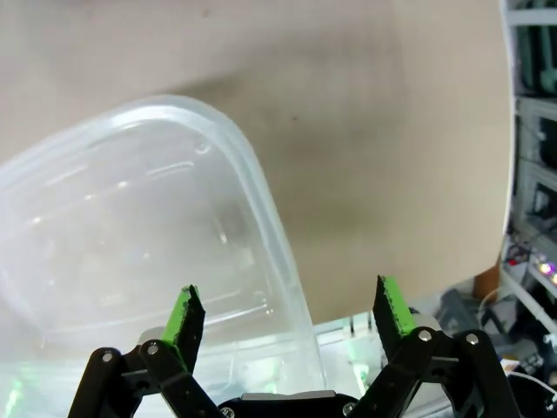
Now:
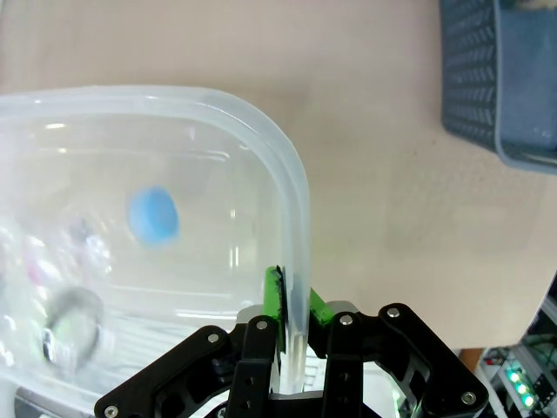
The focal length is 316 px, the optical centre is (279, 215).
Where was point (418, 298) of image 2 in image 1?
[215, 262]
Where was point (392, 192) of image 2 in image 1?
[61, 122]
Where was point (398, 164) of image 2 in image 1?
[48, 80]
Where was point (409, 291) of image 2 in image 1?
[191, 256]
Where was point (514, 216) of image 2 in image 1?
[332, 41]
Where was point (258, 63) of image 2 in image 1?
out of view
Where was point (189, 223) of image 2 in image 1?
out of view
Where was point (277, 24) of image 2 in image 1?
out of view
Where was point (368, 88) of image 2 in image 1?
out of view
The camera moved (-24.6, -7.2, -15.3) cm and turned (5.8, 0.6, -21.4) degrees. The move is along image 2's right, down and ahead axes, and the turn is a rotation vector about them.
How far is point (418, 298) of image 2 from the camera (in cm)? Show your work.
In image 1: (215, 262)
Lens distortion: too large to triangulate
Depth by eye ≈ 37.9 cm
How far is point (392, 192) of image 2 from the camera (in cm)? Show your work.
In image 1: (61, 122)
Lens distortion: too large to triangulate
Depth by eye ≈ 33.4 cm
